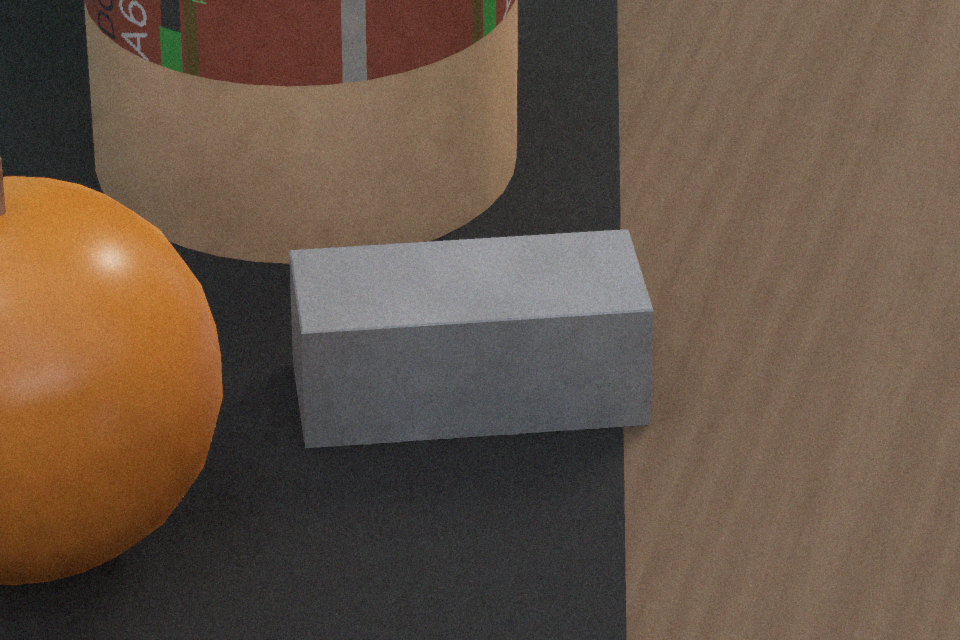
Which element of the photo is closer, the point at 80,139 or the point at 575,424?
the point at 575,424

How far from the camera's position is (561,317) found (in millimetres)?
629

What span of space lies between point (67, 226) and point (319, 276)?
73 mm

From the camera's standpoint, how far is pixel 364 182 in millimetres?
685

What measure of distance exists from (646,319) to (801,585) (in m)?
0.060

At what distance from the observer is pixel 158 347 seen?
57.4 cm

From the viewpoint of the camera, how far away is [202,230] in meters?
0.694

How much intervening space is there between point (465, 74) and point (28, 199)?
0.130 metres

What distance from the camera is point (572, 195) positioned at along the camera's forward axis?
71.5cm

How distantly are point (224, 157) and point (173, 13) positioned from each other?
31 millimetres

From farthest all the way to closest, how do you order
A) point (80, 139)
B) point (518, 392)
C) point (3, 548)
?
1. point (80, 139)
2. point (518, 392)
3. point (3, 548)

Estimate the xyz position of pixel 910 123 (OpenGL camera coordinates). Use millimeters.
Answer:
(92, 42, -742)

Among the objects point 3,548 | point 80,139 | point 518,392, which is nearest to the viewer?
point 3,548

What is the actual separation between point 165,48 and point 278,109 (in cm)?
2.5

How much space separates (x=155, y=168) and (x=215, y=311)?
3.5 centimetres

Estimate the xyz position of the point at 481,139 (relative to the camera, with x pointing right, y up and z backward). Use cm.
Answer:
(0.0, 3.6, -70.0)

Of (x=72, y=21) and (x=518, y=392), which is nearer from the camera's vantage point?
(x=518, y=392)

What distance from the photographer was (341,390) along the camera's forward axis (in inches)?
24.85

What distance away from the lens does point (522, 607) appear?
59.7 cm

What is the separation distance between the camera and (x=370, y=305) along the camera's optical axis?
2.071ft

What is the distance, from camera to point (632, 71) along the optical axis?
0.762 m

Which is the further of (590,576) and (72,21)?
(72,21)

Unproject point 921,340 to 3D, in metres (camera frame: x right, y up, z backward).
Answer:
(0.085, -0.004, -0.670)
